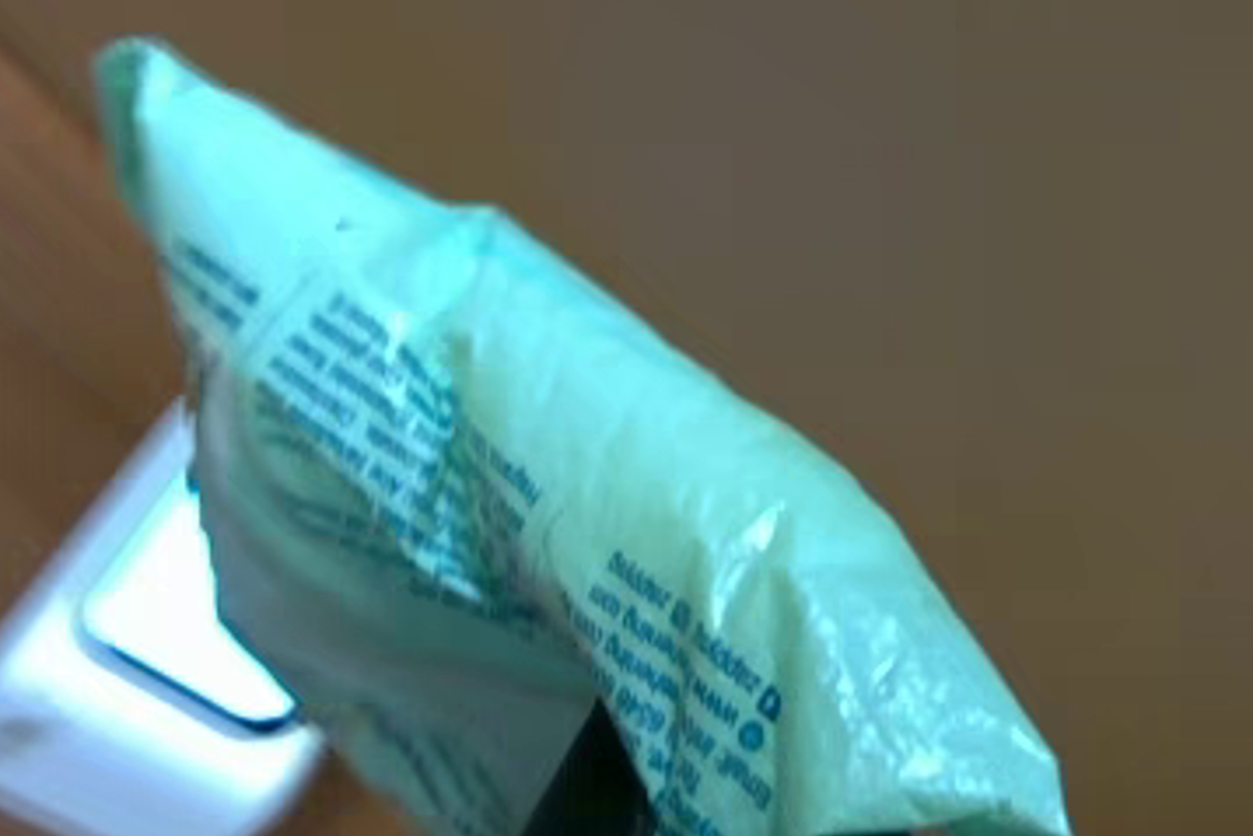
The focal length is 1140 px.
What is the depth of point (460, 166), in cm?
43.4
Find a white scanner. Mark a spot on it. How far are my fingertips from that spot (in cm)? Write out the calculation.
Where the fingertips would meet: pixel (717, 739), depth ≈ 9.5 cm
White scanner: pixel (141, 704), depth ≈ 32.0 cm
Ahead = object depth - fingertip depth = 32.0 - 9.5 = 22.5 cm
Right of the fingertips ≈ -16.4 cm
Down from the fingertips ≈ 7.4 cm
Total distance = √(ahead² + right² + down²) = √(22.5² + (-16.4)² + 7.4²) = 28.8 cm
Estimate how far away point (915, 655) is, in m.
0.08
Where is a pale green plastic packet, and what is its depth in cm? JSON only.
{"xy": [526, 519], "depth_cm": 8.5}
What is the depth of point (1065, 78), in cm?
34.7
